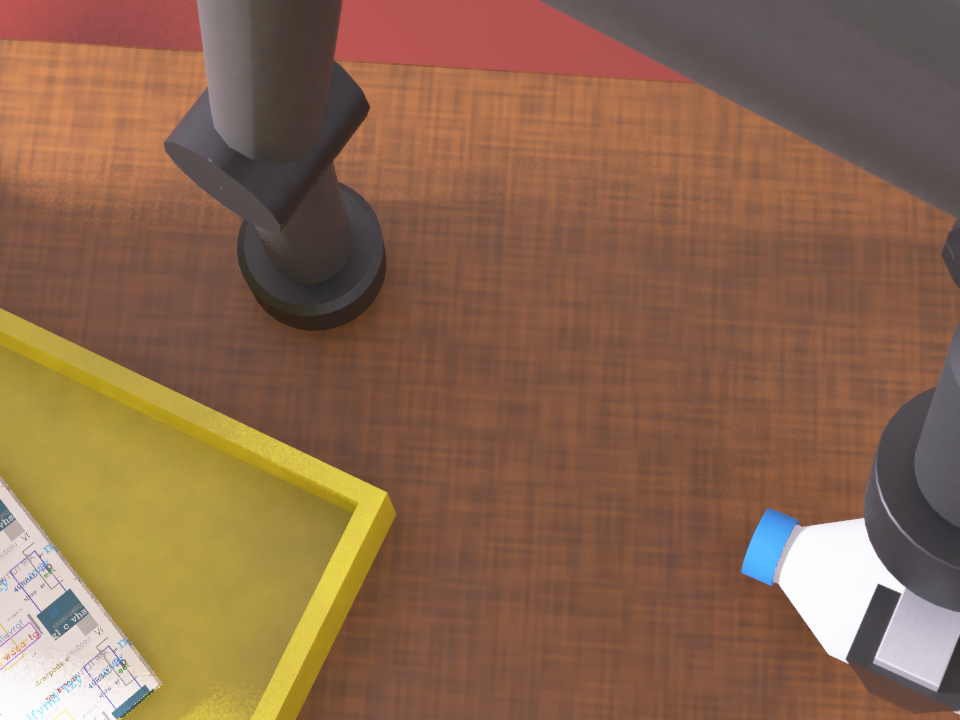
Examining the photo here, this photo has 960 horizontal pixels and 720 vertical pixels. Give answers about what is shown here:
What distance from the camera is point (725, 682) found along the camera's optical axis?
0.60 meters

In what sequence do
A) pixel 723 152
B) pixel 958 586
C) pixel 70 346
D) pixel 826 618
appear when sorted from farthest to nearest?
pixel 723 152
pixel 70 346
pixel 826 618
pixel 958 586

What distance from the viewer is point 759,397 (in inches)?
24.97

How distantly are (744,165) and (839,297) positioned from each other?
3.26 inches

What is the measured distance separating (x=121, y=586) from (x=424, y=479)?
15.0cm

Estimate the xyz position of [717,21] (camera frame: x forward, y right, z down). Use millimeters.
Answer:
(256, 47, -67)

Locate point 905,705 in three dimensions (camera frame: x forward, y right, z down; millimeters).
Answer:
(464, 152, 123)

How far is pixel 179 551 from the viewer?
610 millimetres

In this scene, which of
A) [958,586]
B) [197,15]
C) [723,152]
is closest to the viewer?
[958,586]

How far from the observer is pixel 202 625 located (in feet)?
1.98

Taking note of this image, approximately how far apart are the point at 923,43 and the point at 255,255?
15.85 inches

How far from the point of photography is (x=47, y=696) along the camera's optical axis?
1.918 feet

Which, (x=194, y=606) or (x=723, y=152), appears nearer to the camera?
(x=194, y=606)

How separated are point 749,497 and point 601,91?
221 millimetres

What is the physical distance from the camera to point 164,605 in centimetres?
60.4

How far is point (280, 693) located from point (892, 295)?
353 millimetres

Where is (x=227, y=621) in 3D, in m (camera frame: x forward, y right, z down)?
(0.603, -0.117, 0.122)

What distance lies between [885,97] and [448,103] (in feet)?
1.40

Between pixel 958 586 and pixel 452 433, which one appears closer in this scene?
pixel 958 586

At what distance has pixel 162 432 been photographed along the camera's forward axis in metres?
0.62

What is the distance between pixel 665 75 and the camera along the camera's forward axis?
5.120 ft

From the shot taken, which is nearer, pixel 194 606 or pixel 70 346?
pixel 70 346

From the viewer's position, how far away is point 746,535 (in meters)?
0.62
